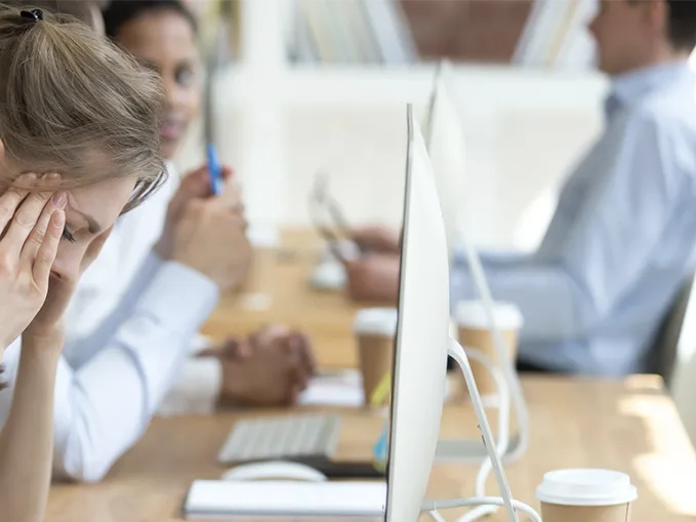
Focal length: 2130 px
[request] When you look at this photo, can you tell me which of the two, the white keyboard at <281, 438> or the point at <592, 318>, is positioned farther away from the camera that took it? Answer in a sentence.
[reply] Of the white keyboard at <281, 438> and the point at <592, 318>, the more distant from the viewpoint is the point at <592, 318>.
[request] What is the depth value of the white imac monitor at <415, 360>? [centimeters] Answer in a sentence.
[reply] From the look of it, the white imac monitor at <415, 360> is 141 cm from the camera.
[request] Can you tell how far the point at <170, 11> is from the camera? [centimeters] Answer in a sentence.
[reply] From the lens, the point at <170, 11> is about 277 cm away.
